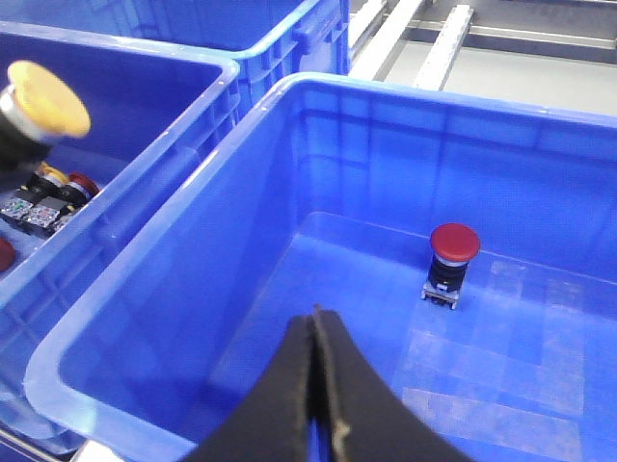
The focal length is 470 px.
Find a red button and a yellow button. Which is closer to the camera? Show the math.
Red button: pixel (455, 243), depth ≈ 38.3 cm
Yellow button: pixel (43, 96), depth ≈ 21.4 cm
Comparison: 21.4 < 38.3
Closer to the camera: yellow button
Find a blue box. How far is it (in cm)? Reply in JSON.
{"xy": [277, 38], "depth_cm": 48.8}
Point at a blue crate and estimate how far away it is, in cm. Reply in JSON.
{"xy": [315, 206], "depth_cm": 51.6}
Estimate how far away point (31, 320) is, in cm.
28.7
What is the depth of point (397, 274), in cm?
45.8
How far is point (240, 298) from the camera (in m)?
0.41
